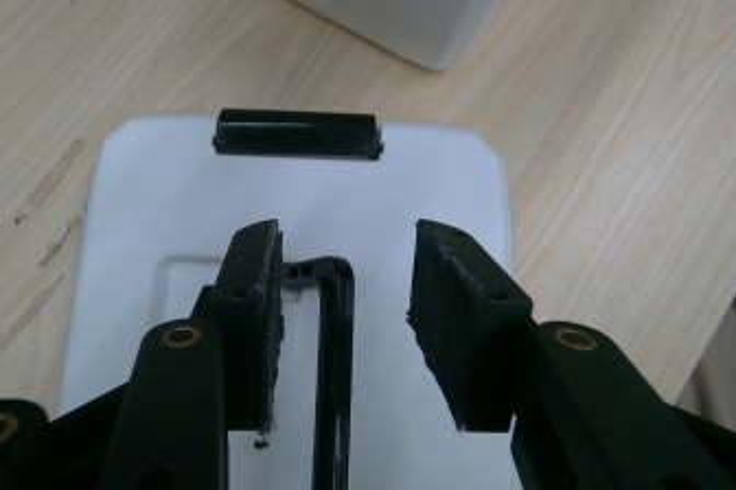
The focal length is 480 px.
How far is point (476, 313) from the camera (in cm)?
7.5
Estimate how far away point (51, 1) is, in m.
0.25
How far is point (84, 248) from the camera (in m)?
0.19
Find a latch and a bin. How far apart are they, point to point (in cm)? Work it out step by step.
Latch: pixel (299, 134), depth ~ 19.9 cm
Bin: pixel (410, 7), depth ~ 19.4 cm
Gap across the image ~ 6.9 cm
Depth gap = 19.9 - 19.4 = 0.5 cm
Distance = sqrt(gap across the image**2 + depth gap**2) = sqrt(6.9**2 + 0.5**2) = 6.9 cm
